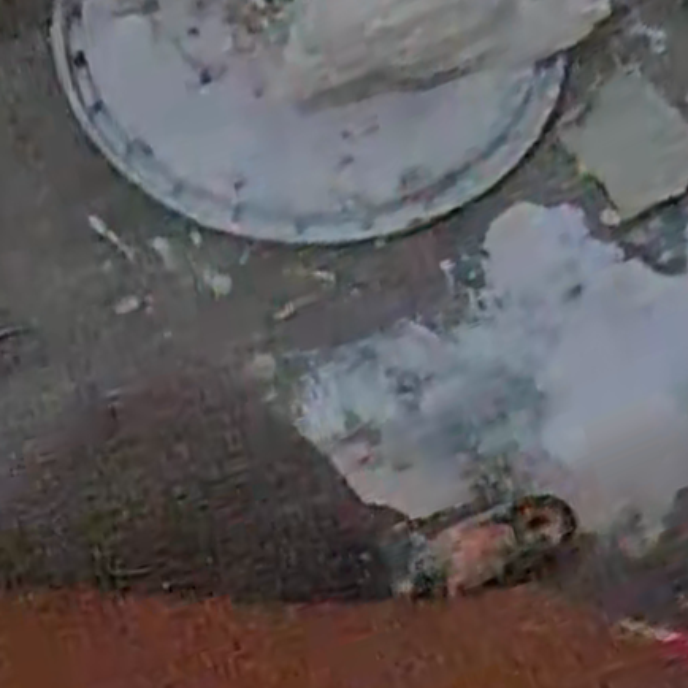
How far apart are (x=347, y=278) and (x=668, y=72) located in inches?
9.37

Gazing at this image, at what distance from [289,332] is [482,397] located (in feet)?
0.370

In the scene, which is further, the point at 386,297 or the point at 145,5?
the point at 145,5

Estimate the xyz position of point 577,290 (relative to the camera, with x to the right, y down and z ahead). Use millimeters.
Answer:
(130, -29, 716)

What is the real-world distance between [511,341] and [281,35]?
22.5 cm

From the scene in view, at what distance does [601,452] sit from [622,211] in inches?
5.98

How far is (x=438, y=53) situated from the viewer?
29.59 inches

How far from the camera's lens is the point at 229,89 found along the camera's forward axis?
0.753m

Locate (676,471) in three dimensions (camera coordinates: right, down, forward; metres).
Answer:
(0.173, 0.068, 0.662)

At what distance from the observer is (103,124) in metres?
0.740

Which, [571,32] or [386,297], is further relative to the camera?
[571,32]

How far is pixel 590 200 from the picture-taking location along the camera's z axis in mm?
741

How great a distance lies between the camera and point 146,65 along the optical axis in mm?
769

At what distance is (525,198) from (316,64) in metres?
0.143

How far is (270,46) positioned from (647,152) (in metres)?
0.229

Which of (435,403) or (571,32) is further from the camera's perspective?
(571,32)

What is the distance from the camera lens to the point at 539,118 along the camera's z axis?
0.753 meters

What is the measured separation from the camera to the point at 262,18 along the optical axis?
2.523 feet

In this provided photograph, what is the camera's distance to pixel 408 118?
73.8 cm

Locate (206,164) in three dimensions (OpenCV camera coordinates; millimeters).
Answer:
(-80, -104, 732)

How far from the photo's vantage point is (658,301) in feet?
2.356
